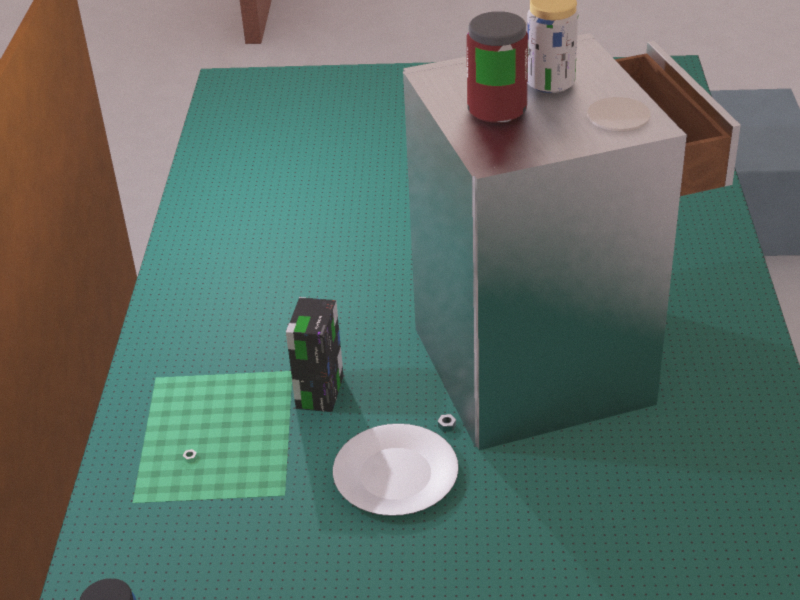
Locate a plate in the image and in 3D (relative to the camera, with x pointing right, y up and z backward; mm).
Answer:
(395,469), at (-7, -267, -2028)

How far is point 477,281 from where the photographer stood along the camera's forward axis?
72.71 inches

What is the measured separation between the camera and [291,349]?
81.45 inches

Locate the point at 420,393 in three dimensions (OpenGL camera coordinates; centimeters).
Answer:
(3.5, -15.8, -216.9)

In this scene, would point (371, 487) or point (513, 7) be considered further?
point (513, 7)

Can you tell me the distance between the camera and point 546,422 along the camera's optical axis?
81.37 inches

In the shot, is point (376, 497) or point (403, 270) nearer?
point (376, 497)

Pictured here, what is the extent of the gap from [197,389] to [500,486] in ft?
1.837

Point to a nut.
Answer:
[447, 420]

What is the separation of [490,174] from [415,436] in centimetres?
52.0

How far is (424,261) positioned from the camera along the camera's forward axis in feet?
6.957

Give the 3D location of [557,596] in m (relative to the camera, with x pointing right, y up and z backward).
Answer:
(0.224, -0.421, -1.826)

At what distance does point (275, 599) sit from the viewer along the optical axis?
1.844 m

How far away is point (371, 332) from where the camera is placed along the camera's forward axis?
7.547 feet

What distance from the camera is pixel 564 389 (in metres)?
2.034

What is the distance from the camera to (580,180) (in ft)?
5.878

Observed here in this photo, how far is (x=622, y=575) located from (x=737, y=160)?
202.3 cm

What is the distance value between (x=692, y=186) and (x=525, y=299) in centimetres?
29.8

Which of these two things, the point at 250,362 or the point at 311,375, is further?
the point at 250,362
